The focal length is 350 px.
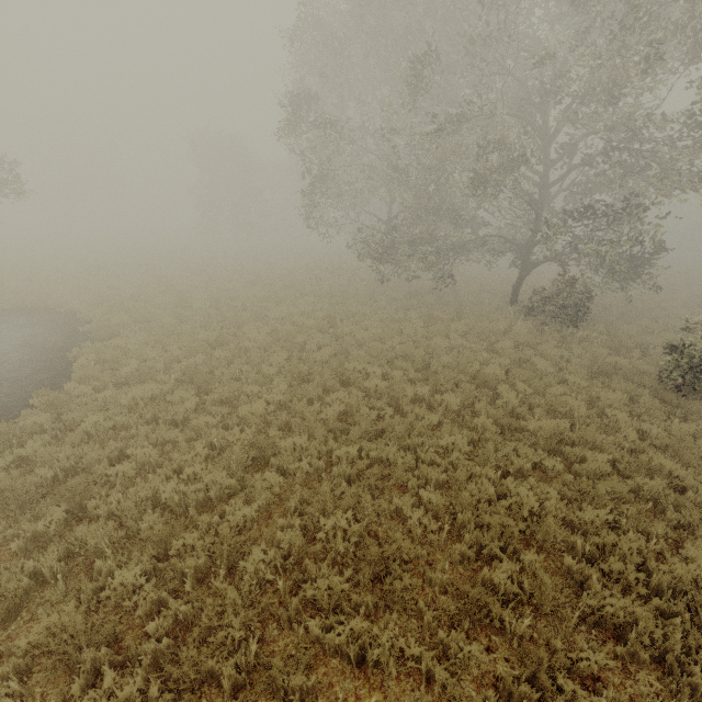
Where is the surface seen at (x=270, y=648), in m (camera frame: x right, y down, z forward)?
(-0.96, 3.55, 4.18)

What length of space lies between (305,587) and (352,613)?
70 centimetres

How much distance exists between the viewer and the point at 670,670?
158 inches

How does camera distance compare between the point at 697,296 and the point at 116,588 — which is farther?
the point at 697,296

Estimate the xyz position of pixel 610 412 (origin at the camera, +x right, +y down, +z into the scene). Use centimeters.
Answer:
(633, 151, 857)

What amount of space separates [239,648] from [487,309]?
56.2 ft

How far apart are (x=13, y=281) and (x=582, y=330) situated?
28.8m

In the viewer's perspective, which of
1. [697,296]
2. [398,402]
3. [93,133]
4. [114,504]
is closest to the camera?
[114,504]

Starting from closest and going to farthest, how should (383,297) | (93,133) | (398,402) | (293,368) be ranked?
(398,402)
(293,368)
(383,297)
(93,133)

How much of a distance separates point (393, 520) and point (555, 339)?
1173cm

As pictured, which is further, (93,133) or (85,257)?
(93,133)

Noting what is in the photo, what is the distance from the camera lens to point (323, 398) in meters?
9.12

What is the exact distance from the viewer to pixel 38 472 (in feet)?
20.4

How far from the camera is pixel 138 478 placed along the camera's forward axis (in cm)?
631

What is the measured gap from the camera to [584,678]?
402 cm

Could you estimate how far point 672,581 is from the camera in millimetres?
4785

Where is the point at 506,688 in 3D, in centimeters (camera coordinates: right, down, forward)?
(166, 360, 374)

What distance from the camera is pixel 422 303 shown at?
1850 centimetres

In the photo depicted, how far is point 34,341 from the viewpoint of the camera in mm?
12992

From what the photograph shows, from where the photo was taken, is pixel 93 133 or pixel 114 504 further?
pixel 93 133

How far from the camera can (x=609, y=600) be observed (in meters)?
4.29

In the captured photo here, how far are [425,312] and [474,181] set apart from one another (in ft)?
19.5
